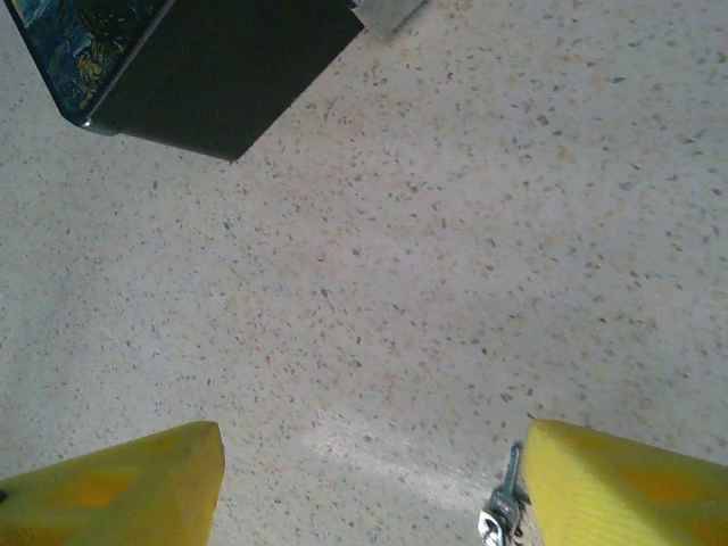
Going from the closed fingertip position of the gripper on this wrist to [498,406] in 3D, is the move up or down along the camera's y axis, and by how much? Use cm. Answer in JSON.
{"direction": "down", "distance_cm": 2.0}

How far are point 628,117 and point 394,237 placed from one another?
0.336ft

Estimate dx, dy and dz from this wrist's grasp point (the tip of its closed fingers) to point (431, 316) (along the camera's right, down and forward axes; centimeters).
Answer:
(2.8, -1.7, 10.6)

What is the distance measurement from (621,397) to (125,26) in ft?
0.74

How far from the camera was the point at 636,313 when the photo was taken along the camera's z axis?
0.16m

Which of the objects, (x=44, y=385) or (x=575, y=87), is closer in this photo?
(x=575, y=87)

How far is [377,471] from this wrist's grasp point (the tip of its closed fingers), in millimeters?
136

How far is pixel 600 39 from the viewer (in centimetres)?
16.5

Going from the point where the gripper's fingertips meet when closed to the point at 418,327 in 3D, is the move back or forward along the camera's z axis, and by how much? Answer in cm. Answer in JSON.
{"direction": "forward", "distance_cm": 10.9}

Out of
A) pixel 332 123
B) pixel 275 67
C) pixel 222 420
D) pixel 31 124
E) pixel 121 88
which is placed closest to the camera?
pixel 121 88

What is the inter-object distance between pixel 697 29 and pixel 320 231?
0.17 metres

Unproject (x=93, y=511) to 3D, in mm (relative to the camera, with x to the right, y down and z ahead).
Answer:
(-37, 32, 60)

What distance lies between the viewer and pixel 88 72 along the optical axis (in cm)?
16.3

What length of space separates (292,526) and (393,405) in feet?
0.31

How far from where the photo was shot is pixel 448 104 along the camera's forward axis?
0.627 ft

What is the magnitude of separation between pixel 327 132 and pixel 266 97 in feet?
0.11

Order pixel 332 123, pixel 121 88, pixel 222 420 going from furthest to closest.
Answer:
pixel 222 420, pixel 332 123, pixel 121 88

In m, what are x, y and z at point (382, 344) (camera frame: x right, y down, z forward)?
(0.008, 0.031, 0.210)

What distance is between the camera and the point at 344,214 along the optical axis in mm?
216

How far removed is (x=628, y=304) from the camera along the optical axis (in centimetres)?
16.5

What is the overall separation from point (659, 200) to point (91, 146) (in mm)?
329

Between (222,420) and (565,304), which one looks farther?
(222,420)

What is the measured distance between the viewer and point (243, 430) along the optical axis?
25.1cm

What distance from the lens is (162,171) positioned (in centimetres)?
27.0

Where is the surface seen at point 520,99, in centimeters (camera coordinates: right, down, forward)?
(6.2, -7.2, 17.8)

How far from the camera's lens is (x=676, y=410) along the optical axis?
0.16 m
